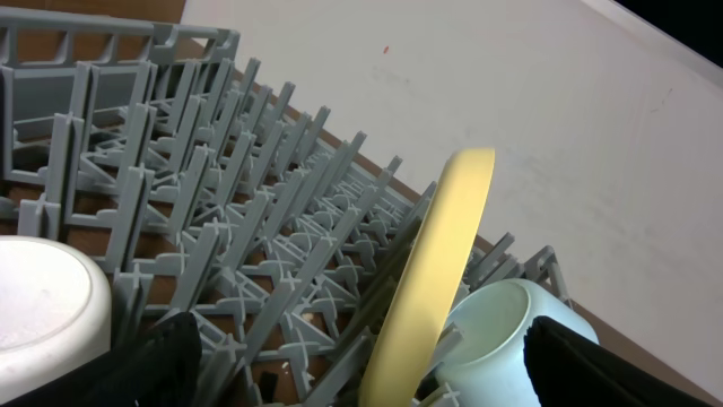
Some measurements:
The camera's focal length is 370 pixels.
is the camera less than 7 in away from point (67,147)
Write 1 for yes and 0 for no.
0

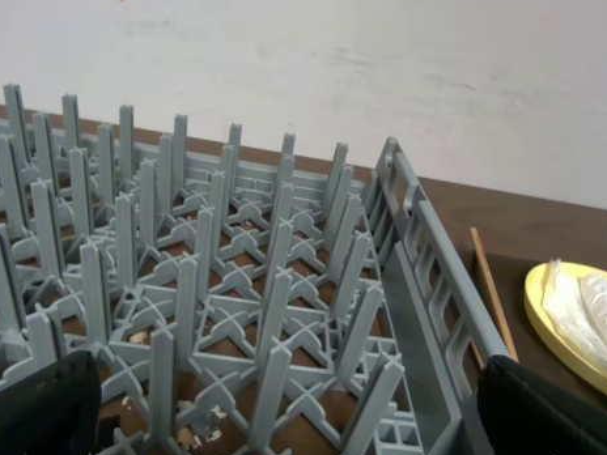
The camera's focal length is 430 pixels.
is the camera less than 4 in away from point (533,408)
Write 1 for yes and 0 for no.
1

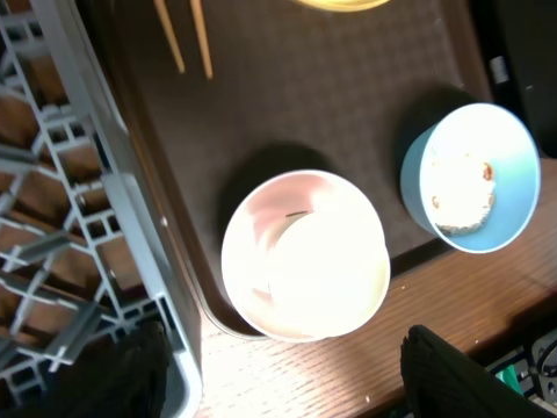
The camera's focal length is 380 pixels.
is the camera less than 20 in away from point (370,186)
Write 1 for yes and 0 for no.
1

